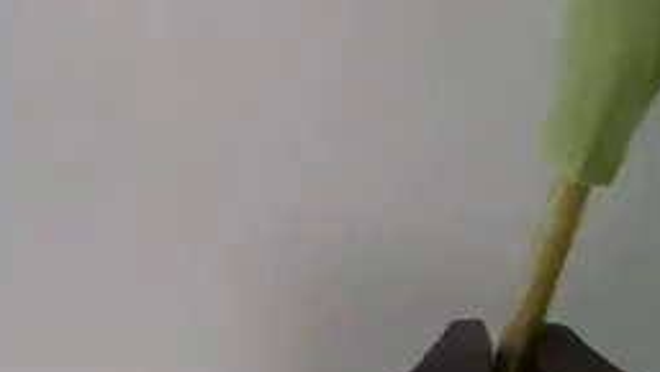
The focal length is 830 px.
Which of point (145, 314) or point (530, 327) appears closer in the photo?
point (530, 327)

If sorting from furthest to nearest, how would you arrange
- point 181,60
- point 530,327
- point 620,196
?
point 181,60 → point 620,196 → point 530,327

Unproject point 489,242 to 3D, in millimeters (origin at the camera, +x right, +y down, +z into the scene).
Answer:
(31, 11, 156)

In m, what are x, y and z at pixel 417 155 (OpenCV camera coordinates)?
(0.017, -0.006, 0.162)

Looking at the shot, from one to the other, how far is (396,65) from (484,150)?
0.024 m

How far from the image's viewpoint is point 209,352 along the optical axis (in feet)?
0.545

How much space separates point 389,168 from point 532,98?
0.101 feet

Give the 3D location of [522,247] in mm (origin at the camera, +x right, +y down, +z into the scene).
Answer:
(37, 12, 155)

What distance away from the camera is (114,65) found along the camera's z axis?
17.9 cm

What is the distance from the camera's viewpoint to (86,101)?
0.588ft

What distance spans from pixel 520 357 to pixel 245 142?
88 mm

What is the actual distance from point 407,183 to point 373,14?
35mm

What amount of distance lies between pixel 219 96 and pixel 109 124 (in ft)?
0.078

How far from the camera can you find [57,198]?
0.178 metres

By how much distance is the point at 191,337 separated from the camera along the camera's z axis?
16.7 centimetres

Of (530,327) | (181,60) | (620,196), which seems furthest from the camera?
(181,60)

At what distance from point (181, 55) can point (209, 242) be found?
39 mm

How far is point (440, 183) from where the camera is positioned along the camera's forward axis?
0.525ft

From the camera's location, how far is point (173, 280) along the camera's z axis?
170 mm

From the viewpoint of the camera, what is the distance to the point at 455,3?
16.4 centimetres

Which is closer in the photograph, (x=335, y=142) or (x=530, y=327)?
(x=530, y=327)

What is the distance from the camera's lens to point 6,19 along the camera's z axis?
0.610 feet
